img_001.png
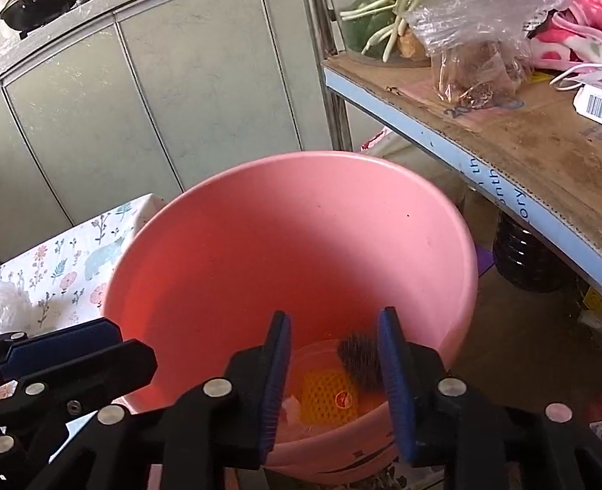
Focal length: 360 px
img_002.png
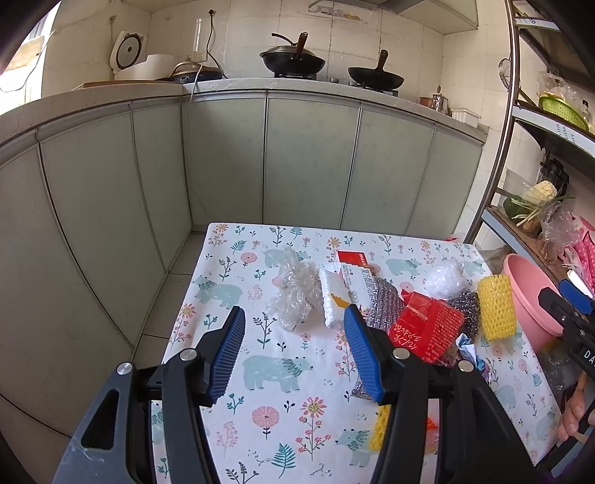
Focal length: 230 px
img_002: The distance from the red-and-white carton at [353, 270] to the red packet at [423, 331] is 4.9 inches.
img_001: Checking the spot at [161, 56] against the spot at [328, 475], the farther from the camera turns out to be the spot at [161, 56].
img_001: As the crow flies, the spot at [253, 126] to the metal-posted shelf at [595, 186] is 38.2 inches.
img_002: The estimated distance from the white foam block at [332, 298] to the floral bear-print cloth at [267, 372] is 3.8 inches.
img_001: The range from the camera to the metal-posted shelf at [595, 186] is 6.7 inches.
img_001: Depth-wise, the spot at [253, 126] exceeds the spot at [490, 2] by 31.3 inches.
